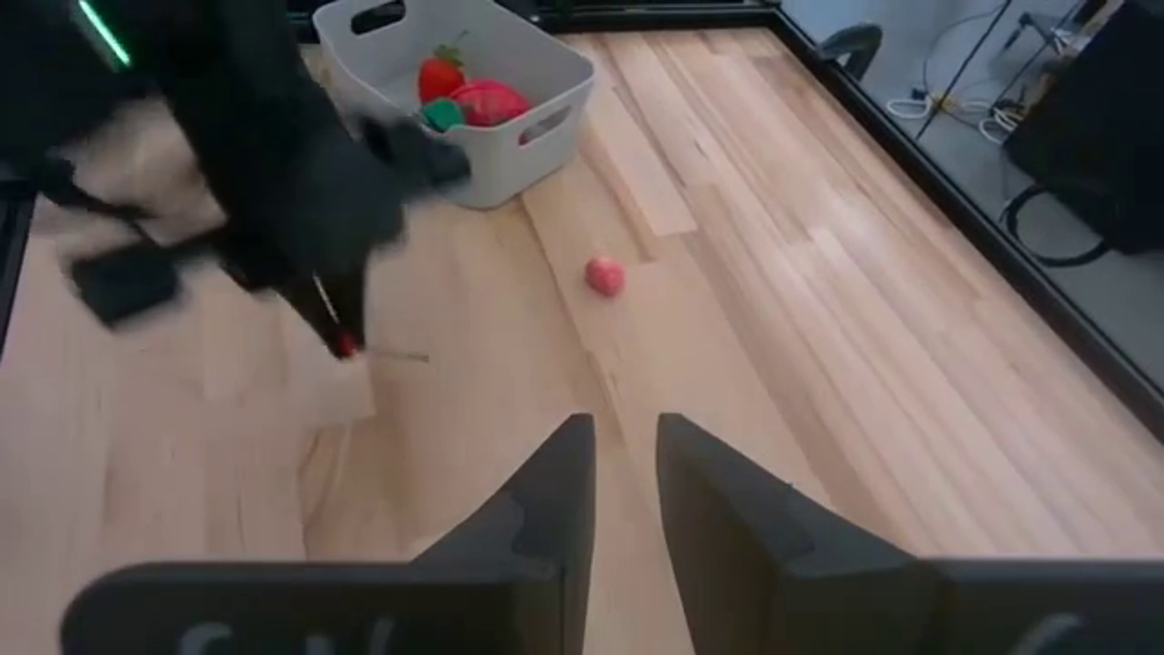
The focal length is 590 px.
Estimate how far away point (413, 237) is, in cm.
43.7
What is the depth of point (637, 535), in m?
0.332
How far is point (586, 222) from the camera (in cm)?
47.3
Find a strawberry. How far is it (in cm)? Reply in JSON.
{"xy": [442, 79], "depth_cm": 50.7}
